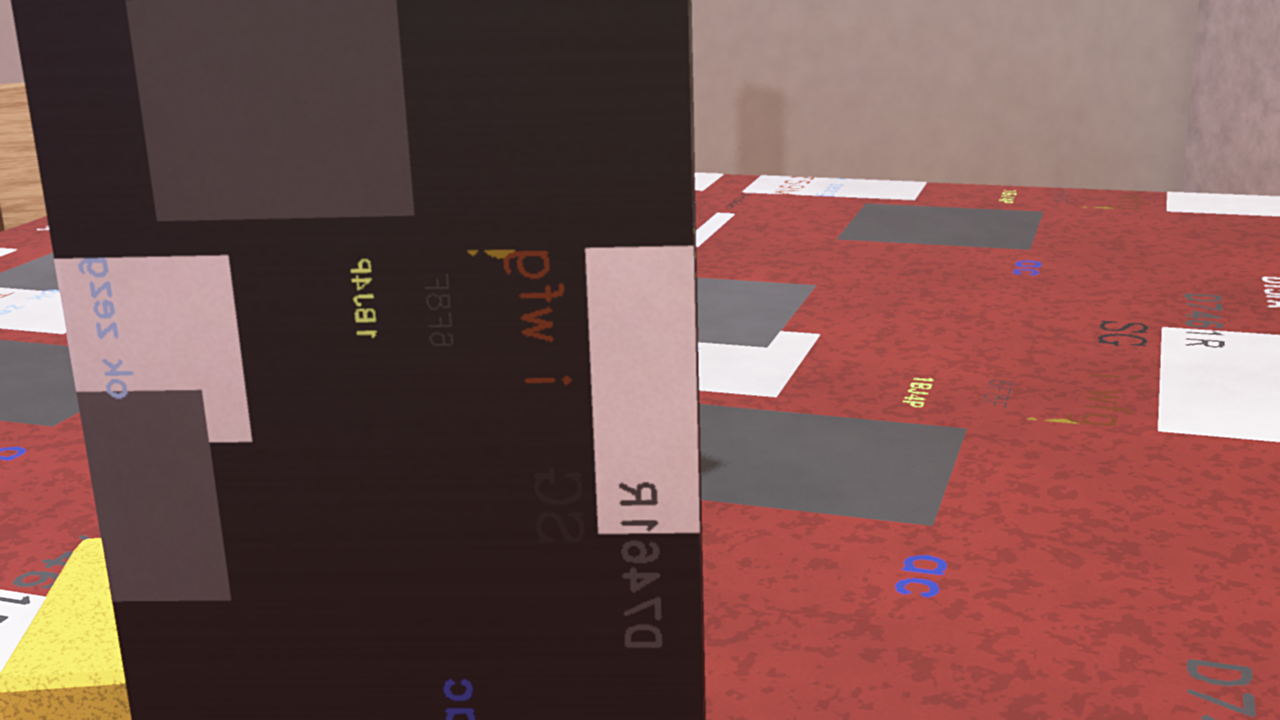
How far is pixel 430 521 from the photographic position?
0.685 feet

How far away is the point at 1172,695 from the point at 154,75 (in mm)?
252

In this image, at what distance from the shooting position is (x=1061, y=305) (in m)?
0.596

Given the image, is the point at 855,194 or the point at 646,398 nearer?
the point at 646,398

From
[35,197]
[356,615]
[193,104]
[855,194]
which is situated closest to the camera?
[193,104]

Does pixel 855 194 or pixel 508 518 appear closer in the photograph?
pixel 508 518

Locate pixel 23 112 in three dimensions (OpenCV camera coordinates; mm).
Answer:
(-752, -302, 1818)

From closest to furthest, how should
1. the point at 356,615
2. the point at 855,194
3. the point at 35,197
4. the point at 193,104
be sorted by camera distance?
the point at 193,104, the point at 356,615, the point at 855,194, the point at 35,197

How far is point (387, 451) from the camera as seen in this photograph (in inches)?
8.09

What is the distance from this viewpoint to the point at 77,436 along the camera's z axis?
0.496 meters

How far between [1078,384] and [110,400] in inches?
14.94

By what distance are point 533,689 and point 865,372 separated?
0.330 meters

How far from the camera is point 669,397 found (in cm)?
20.1

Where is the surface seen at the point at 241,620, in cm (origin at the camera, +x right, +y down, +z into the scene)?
(-5.8, 3.8, 21.5)

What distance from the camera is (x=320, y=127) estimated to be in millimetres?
191

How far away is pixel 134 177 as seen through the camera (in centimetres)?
19.4

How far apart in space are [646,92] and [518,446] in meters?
0.052

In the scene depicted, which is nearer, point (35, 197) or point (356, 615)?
point (356, 615)

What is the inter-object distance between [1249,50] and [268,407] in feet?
13.726

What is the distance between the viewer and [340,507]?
0.684 feet

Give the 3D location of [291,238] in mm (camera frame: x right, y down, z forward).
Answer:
(-46, -16, 196)

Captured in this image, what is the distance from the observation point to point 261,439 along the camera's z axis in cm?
20.6

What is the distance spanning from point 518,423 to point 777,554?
0.207 metres
